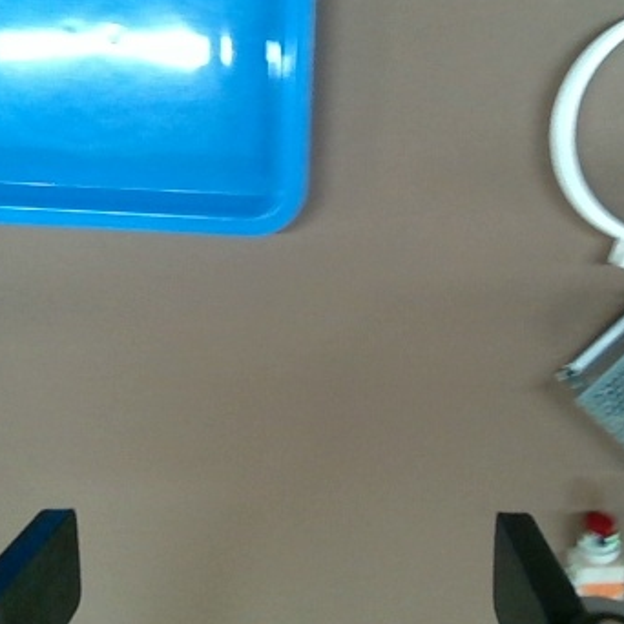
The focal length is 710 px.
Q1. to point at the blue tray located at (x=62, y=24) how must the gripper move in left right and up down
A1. It needs 175 mm to the left and 212 mm up.

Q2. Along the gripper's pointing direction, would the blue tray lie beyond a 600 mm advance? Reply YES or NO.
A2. NO

